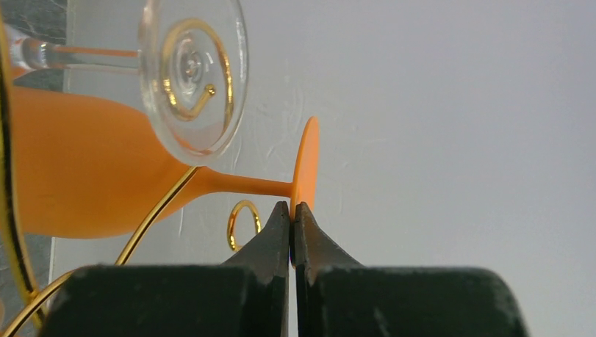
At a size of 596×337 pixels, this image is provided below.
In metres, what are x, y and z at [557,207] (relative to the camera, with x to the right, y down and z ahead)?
(0.293, 0.044, 0.357)

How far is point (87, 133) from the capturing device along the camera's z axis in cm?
14.4

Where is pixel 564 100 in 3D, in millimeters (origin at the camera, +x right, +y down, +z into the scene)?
(305, -77, 362)

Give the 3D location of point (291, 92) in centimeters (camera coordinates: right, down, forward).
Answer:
(-0.9, -10.1, 42.2)

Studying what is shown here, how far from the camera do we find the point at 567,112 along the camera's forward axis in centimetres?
36.1

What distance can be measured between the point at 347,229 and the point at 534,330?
9.16 inches

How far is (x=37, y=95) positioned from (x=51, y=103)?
0.035 feet

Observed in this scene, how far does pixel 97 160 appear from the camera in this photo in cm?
14.2

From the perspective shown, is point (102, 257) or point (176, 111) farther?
point (102, 257)

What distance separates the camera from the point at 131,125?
153mm

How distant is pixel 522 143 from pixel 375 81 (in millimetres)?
185

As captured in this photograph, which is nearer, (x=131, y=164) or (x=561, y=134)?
(x=131, y=164)

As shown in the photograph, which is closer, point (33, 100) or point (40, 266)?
point (33, 100)

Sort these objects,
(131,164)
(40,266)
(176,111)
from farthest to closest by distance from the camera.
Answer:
1. (40,266)
2. (131,164)
3. (176,111)

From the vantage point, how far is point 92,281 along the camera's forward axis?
1.30 inches

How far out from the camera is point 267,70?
429 mm

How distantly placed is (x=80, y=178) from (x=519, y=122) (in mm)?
427

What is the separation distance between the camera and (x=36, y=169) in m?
0.14

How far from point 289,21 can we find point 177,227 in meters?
0.32

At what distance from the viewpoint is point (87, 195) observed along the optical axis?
0.464 ft

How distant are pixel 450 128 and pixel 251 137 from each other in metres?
0.25

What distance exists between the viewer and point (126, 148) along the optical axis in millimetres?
147

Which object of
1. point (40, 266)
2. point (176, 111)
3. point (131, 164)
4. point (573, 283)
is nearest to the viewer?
point (176, 111)
